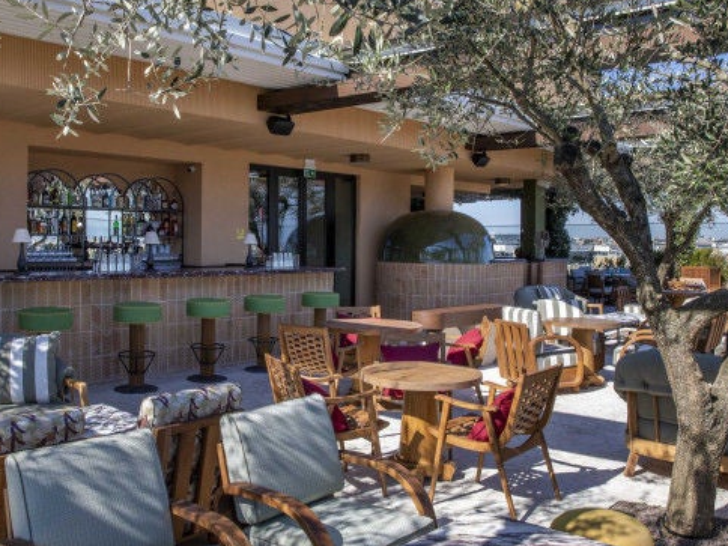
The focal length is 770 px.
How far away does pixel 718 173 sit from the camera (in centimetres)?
548

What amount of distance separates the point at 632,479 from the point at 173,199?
323 inches

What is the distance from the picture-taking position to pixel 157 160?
11.0 metres

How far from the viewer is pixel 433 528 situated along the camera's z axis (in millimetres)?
3622

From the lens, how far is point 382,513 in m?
3.68

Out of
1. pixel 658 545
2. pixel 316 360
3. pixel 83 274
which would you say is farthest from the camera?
pixel 83 274

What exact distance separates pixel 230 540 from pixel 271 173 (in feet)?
33.8

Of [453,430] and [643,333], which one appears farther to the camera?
[643,333]

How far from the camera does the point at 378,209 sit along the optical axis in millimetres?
14842

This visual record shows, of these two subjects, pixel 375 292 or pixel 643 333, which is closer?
pixel 643 333

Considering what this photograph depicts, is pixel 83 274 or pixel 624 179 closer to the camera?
pixel 624 179

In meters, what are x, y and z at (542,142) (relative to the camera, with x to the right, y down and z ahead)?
(1.54, -1.14, 6.73)

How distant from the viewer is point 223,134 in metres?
9.92

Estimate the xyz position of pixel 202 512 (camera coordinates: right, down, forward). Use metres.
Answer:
(-0.67, 0.98, 3.16)

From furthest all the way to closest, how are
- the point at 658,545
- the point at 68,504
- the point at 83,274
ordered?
the point at 83,274, the point at 658,545, the point at 68,504

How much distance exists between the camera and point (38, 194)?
403 inches

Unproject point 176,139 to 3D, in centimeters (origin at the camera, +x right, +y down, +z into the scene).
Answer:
(-259, -185, 1045)

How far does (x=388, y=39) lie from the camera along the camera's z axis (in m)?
3.90

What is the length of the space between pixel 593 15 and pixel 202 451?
11.0ft

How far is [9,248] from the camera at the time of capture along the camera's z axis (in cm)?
937

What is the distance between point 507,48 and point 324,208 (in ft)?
31.9

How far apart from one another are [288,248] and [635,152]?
603 centimetres

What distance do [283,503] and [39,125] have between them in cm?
756
